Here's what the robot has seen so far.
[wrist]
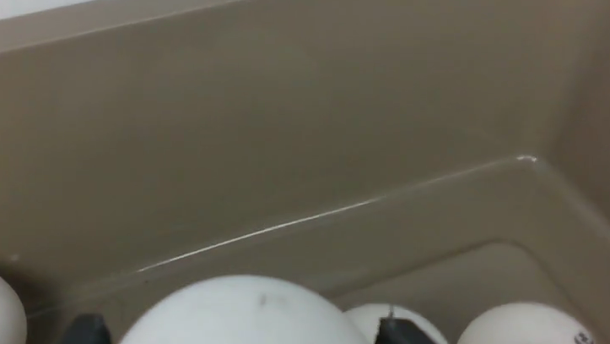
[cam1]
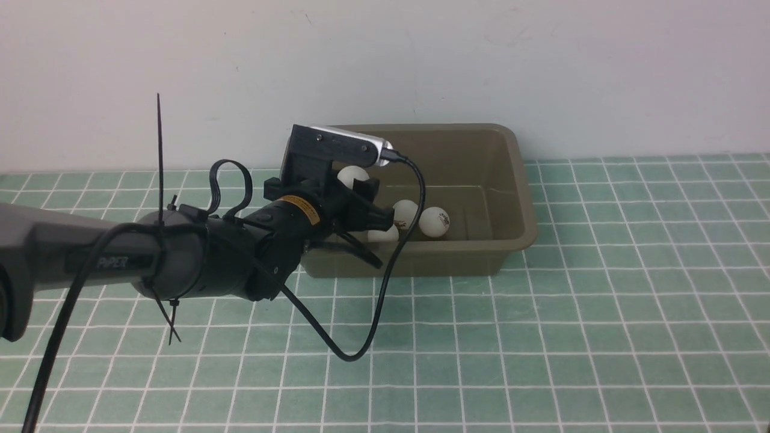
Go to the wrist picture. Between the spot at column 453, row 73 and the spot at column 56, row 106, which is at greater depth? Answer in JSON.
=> {"answer": "spot at column 453, row 73"}
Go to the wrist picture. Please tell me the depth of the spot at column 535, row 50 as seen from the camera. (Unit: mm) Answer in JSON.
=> {"answer_mm": 273}
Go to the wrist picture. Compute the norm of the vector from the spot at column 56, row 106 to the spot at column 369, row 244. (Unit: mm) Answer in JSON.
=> {"answer_mm": 118}
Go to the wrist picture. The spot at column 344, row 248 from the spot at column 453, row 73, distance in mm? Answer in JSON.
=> {"answer_mm": 70}
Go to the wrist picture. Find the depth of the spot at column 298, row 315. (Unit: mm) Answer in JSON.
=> {"answer_mm": 97}
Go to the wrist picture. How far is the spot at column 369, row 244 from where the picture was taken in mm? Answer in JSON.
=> {"answer_mm": 263}
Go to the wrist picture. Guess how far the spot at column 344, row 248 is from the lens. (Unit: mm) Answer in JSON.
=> {"answer_mm": 260}
